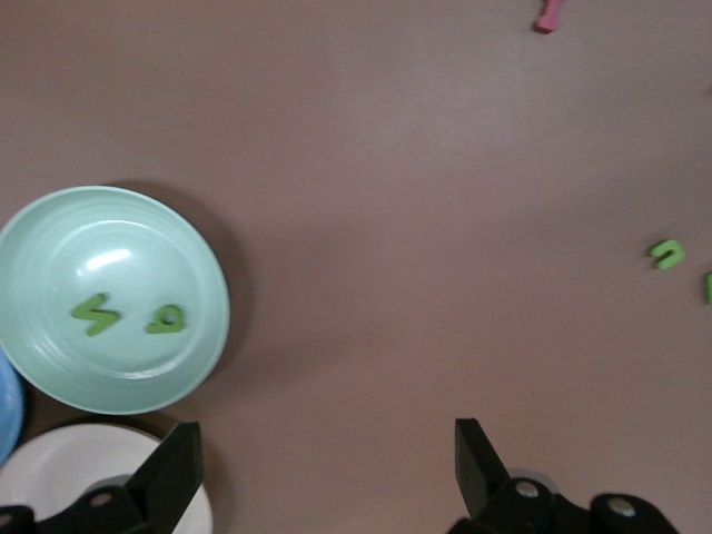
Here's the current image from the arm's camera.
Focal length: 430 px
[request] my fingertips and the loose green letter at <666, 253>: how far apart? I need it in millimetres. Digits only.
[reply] 387
